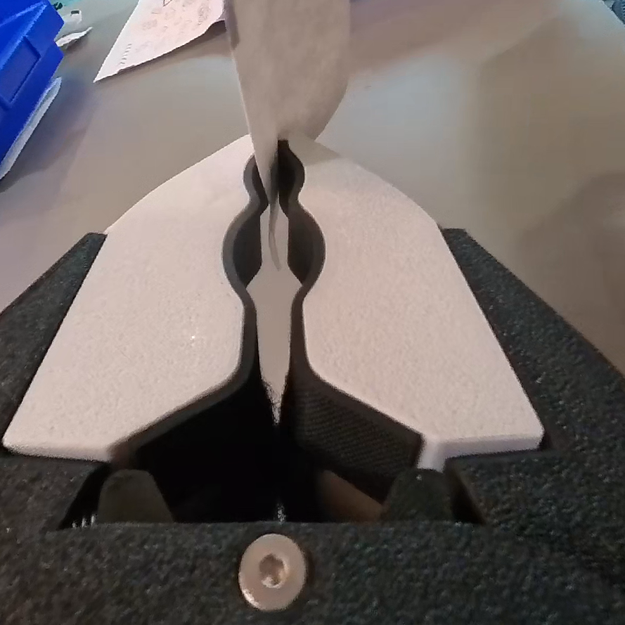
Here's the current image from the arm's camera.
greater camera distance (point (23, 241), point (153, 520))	point (23, 241)
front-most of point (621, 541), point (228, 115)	point (621, 541)
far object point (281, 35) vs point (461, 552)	point (281, 35)
